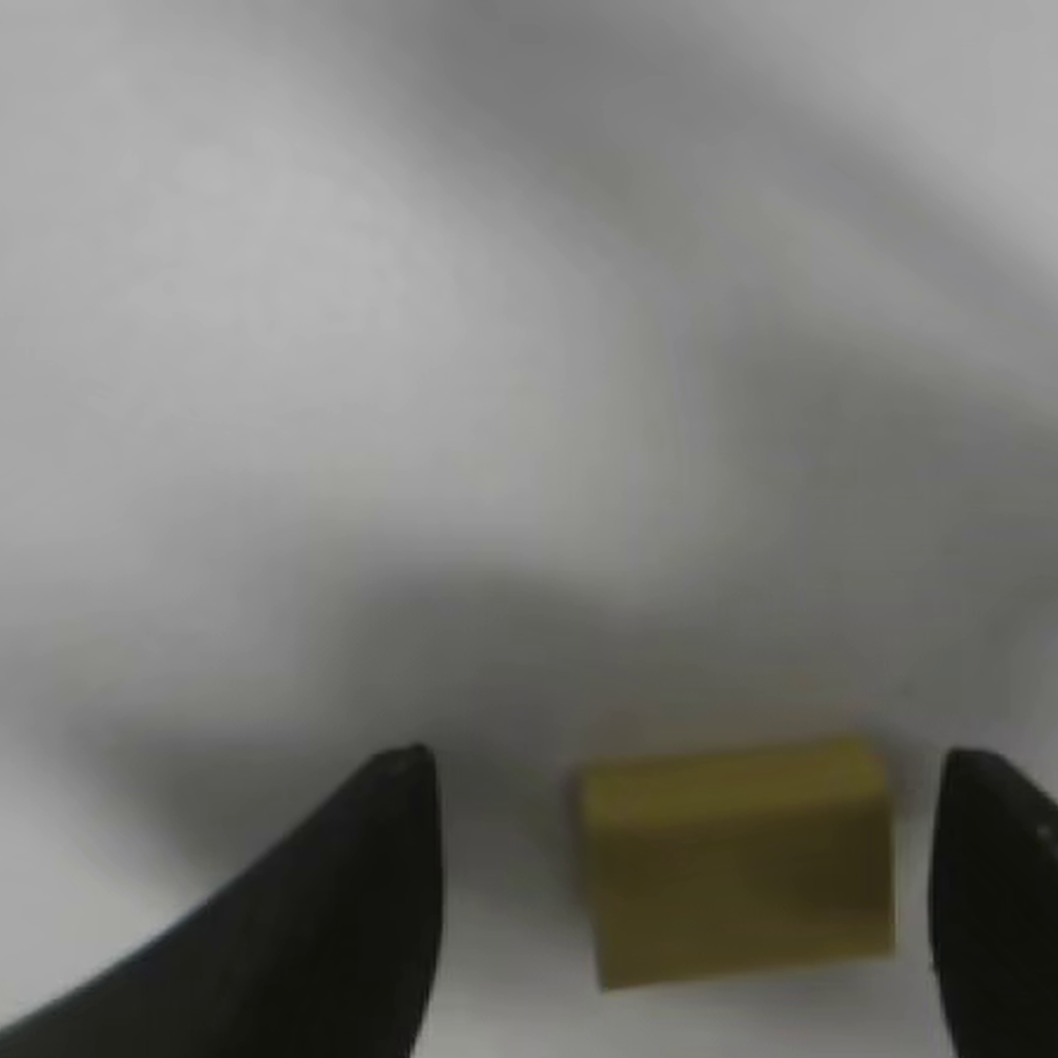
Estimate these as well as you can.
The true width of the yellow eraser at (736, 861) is 3.1 centimetres.
